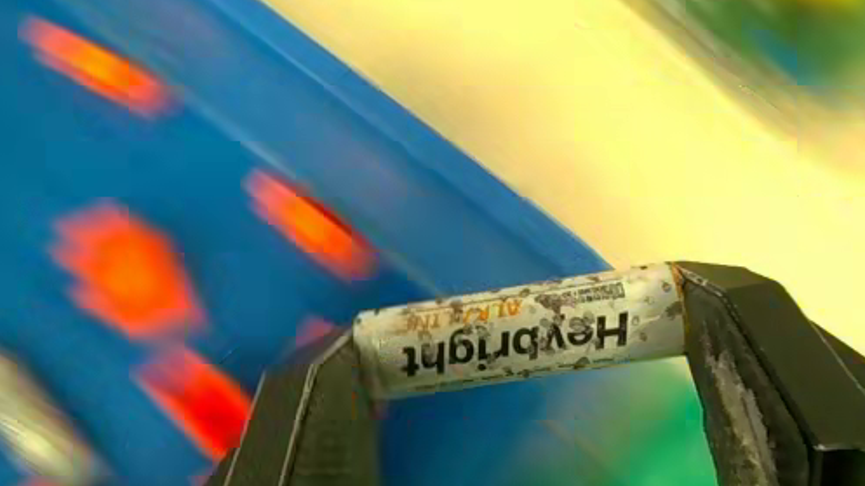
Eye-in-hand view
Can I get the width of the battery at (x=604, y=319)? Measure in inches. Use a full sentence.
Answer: The battery at (x=604, y=319) is roughly 0.5 in across.
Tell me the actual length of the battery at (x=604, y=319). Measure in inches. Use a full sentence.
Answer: At full length, the battery at (x=604, y=319) measures close to 1.8 in.
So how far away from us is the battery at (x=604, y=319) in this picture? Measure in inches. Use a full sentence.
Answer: Looking through the camera, the battery at (x=604, y=319) is about 3.8 in away.
